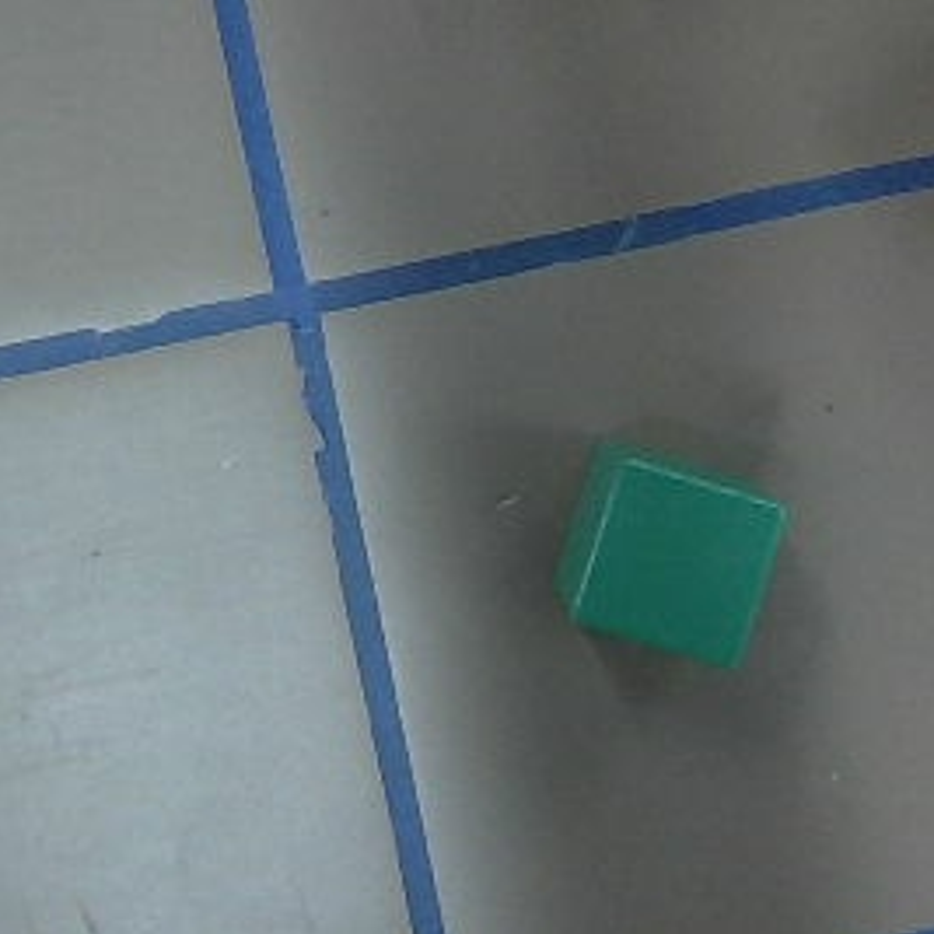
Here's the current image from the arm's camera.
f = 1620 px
Q1. Ignore everything else; how wide is the green cube?
Options: 0.8 cm | 5.6 cm | 2.9 cm | 1.5 cm
A1. 5.6 cm

Q2. What is the distance between the camera and the green cube?
Options: 30.6 cm | 20.7 cm | 45.2 cm | 66.8 cm
A2. 45.2 cm

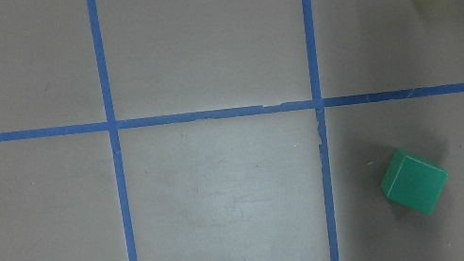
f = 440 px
Q3. What is the distance between the camera and the green cube?
Options: 44.9 cm | 31.7 cm
A3. 44.9 cm

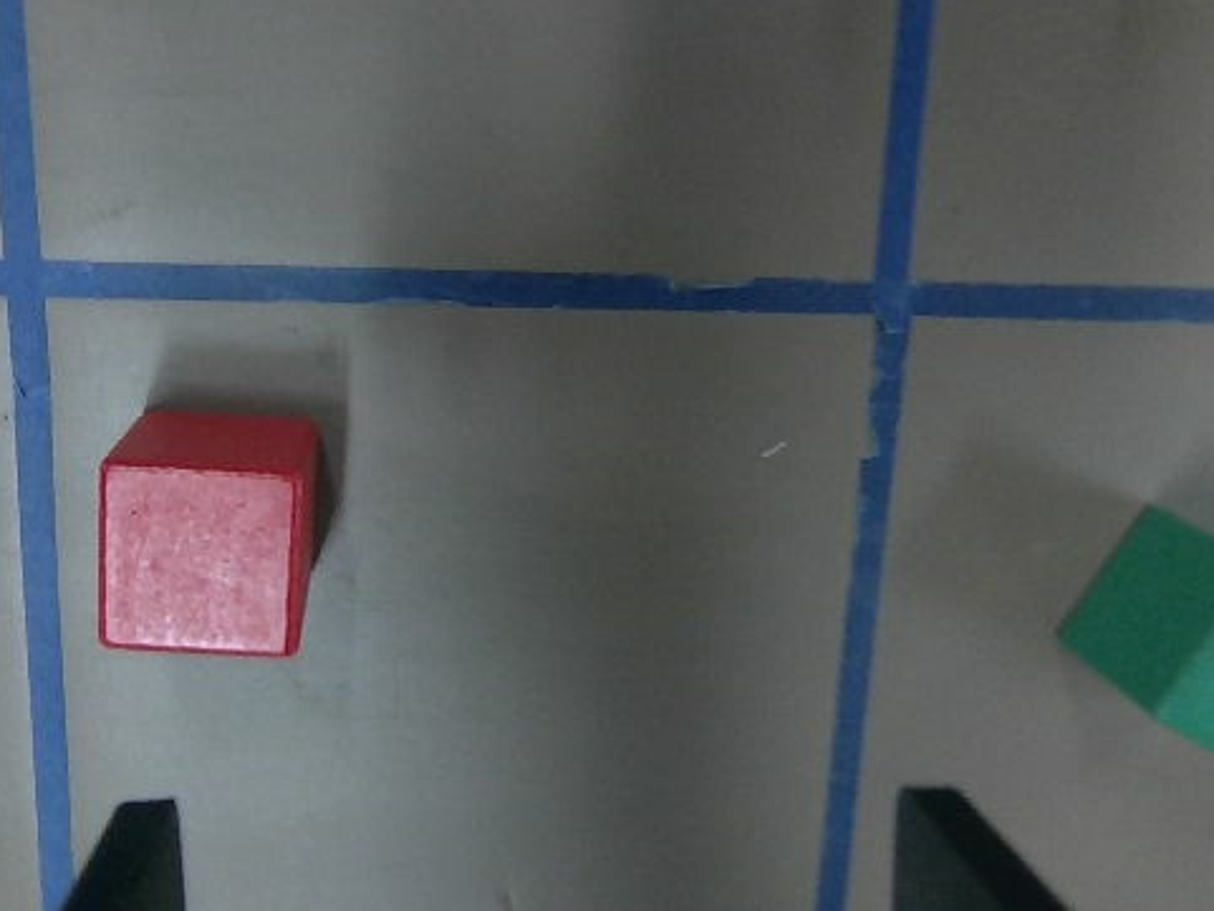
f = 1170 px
Q4. What is the distance between the camera and the red block?
Options: 16.4 cm | 28.0 cm
A4. 28.0 cm

